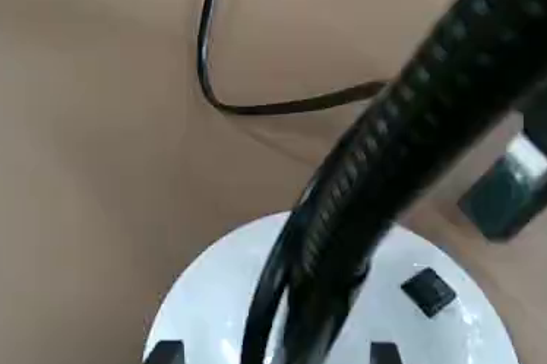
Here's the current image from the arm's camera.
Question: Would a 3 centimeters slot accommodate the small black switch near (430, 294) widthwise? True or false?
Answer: True

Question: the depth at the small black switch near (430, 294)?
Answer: 219 millimeters

